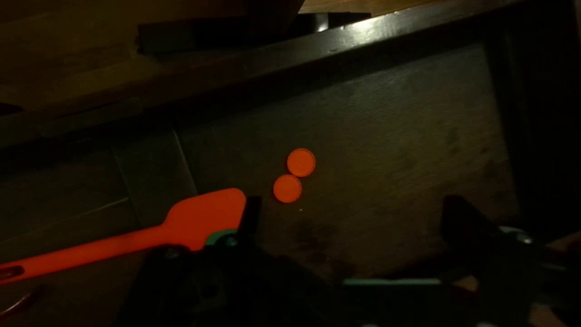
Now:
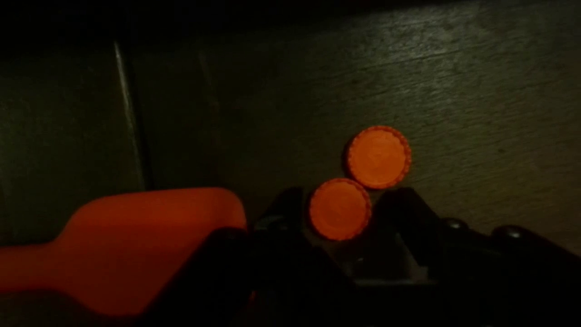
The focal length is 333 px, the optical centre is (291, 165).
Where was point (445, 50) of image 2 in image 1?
[323, 109]
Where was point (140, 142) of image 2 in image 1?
[191, 173]
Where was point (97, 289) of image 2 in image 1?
[183, 242]
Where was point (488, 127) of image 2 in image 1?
[348, 140]
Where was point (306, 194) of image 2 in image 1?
[271, 183]
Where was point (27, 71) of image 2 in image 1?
[133, 149]
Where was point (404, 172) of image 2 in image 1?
[313, 167]
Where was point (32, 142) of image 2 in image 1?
[140, 181]
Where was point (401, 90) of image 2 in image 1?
[306, 130]
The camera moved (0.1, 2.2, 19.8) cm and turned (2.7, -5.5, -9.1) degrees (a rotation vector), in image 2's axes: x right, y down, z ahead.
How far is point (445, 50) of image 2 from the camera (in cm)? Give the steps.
In image 1: (323, 109)
Lens distortion: small
With the camera's turn undone = (323, 109) rotated by (-2.7, 5.5, 9.1) degrees = (363, 133)
Disparity in y = 133 - 50 = 83 px
Pixels from centre = 133 - 165 = -32 px
Depth = (focal length * move down - pixels from centre * move ahead) / disparity = (333 * 2.2 - (-32) * 19.8) / 83 = (732.6 - (-633.6)) / 83 = 1366.2 / 83 = 16.5 cm
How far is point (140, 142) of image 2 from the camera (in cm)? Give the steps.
In image 1: (191, 173)
Lens distortion: small
With the camera's turn undone = (191, 173) rotated by (-2.7, 5.5, 9.1) degrees = (224, 175)
Disparity in x = 224 - 140 = 84 px
Pixels from centre = 224 - 291 = -67 px
Depth = (focal length * move right - pixels from centre * move ahead) / disparity = (333 * 0.1 - (-67) * 19.8) / 84 = (33.3 - (-1326.6)) / 84 = 1359.9 / 84 = 16.2 cm
